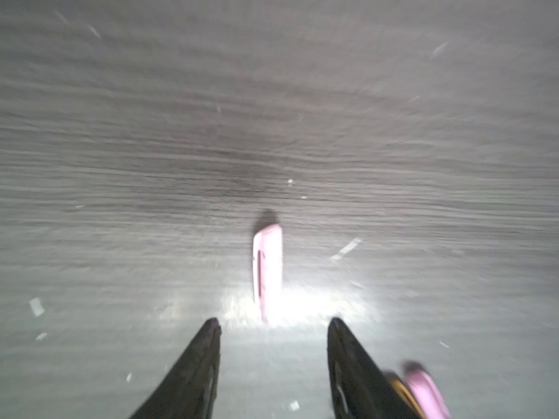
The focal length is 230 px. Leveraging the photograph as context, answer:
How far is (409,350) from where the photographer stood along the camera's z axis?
0.182 meters

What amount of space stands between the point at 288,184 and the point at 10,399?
210 mm

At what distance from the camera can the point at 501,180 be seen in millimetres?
163

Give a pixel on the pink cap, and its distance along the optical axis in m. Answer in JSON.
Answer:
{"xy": [267, 264], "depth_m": 0.137}

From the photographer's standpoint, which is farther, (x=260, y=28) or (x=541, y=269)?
(x=541, y=269)

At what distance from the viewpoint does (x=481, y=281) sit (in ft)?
0.584

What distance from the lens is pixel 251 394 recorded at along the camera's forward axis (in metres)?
0.169

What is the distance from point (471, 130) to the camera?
0.151 m

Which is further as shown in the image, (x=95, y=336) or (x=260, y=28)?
(x=95, y=336)

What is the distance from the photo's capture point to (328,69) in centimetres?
13.0

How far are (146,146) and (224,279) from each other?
0.282 feet

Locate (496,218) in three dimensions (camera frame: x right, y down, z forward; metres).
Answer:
(0.151, 0.006, 0.168)

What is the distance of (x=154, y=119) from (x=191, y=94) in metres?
0.023

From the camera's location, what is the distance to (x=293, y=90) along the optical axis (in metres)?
0.130

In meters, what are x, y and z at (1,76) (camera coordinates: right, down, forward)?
(-0.136, -0.061, 0.108)

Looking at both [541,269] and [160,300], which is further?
[541,269]

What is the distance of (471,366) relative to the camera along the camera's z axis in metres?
0.194

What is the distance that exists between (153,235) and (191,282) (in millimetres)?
35
